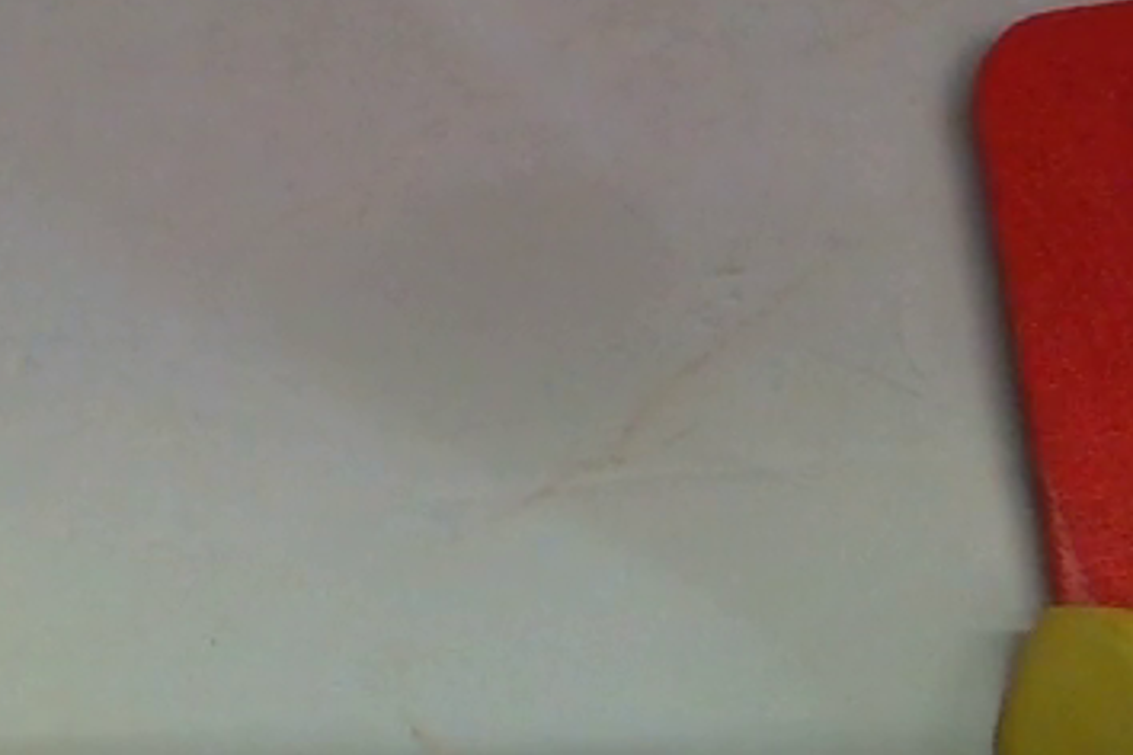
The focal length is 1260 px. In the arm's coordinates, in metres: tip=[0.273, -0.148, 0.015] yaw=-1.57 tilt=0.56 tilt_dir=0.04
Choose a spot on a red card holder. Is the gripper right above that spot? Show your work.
Red card holder: at (1089, 302)
Where the gripper would land: (407, 662)
Gap right in the image: about 0.052 m
Gap up in the image: about 0.027 m
Image right, in the arm's axes = (cos(yaw), sin(yaw)) = (cos(-1.57), sin(-1.57)) = (0.001, -1.000)
Image up, in the arm's axes = (-sin(yaw), cos(yaw)) = (1.000, 0.001)
Move = gap right * image right + gap up * image up = 0.052 * (0.001, -1.000) + 0.027 * (1.000, 0.001) = (0.027, -0.052) m
Goal = tip + move = (0.273, -0.148) + (0.027, -0.052) = (0.300, -0.200) m
Distance to move = sqrt(0.027^2 + (-0.052)^2) = 0.059 m
Lined up (within 0.02 m)? 0.059 >= 0.02, so no
